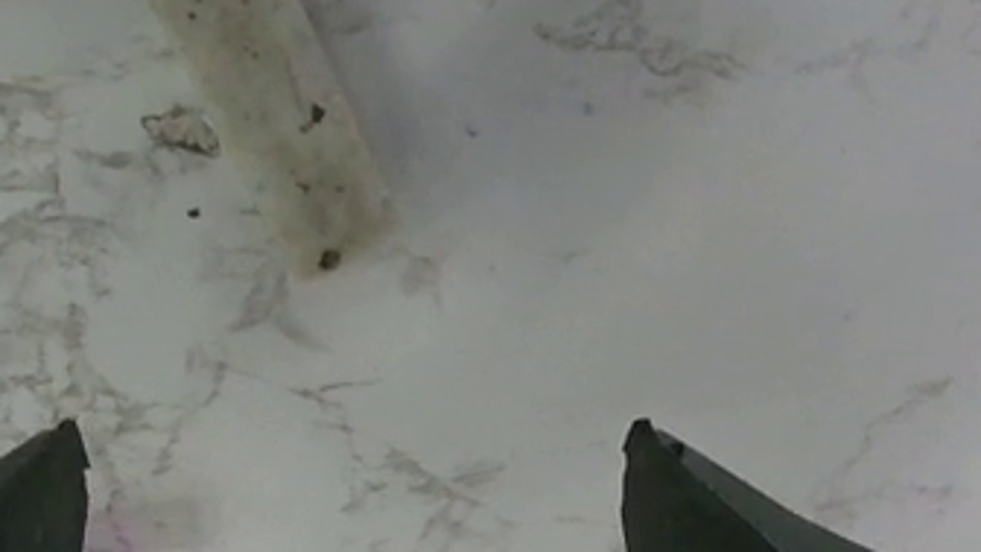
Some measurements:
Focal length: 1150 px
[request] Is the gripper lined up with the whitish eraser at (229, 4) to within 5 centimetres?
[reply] yes
